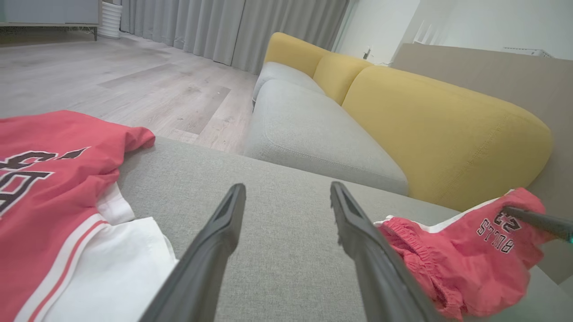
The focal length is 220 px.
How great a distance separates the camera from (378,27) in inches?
82.81

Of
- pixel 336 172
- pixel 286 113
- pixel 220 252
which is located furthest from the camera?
pixel 286 113

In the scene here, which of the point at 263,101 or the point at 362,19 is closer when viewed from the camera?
the point at 263,101

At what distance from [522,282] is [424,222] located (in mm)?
178

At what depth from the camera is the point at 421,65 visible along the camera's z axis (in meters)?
1.431

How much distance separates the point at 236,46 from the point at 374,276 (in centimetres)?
393.8

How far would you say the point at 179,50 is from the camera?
10.562 feet

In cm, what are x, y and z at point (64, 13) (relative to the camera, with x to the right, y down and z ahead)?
(-190.5, -135.1, 172.5)

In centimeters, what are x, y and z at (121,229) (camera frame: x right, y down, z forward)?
(-15.4, 5.5, 20.0)

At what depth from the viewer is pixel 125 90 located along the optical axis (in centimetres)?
141.7

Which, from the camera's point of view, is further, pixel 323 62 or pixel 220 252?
pixel 323 62

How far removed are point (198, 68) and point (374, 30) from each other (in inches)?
78.98

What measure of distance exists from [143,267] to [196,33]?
3.915m

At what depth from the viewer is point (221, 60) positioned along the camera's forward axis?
345.4 cm

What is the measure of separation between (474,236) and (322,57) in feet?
9.013

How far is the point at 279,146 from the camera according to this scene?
2.144ft

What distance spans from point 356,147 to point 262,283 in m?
0.650

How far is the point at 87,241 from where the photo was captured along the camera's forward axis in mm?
176

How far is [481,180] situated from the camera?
0.666 meters

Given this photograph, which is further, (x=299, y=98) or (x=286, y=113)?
(x=299, y=98)

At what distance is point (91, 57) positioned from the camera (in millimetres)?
1748

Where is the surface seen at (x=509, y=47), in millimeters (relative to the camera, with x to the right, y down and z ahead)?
(1253, -695, 1146)

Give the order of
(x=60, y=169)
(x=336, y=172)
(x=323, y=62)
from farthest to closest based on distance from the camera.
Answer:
(x=323, y=62), (x=336, y=172), (x=60, y=169)
